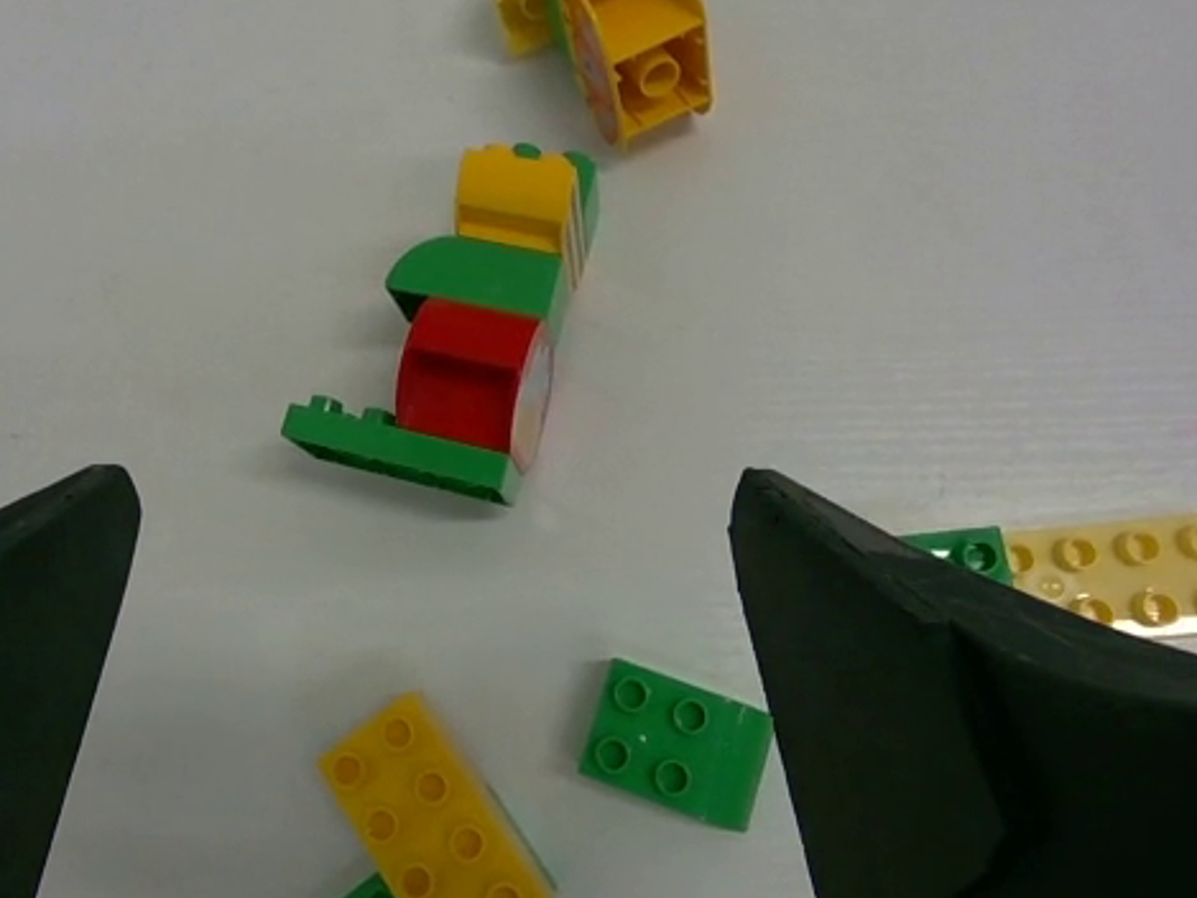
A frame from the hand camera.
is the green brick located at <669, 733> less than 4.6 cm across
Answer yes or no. Yes.
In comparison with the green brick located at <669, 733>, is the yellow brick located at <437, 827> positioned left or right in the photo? left
